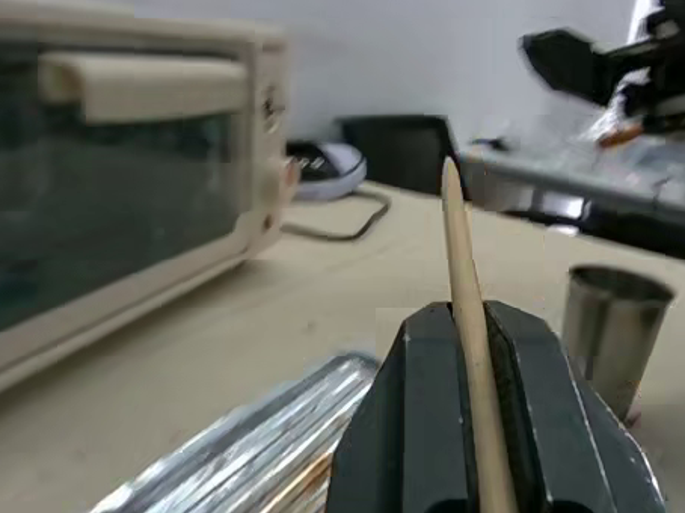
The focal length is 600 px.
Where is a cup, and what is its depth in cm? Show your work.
Location: (616, 307)
Endpoints: (563, 321), (649, 355)
Size in the image = √((649 − 563)² + (355 − 321)²) = 92 px
Physical size ≈ 5.1 cm
Depth = focal length × physical size / size in the image = 600 × 5.1 / 92 = 33.3 cm
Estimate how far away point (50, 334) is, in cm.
31.1
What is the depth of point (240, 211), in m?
0.465
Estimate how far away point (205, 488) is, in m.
0.255
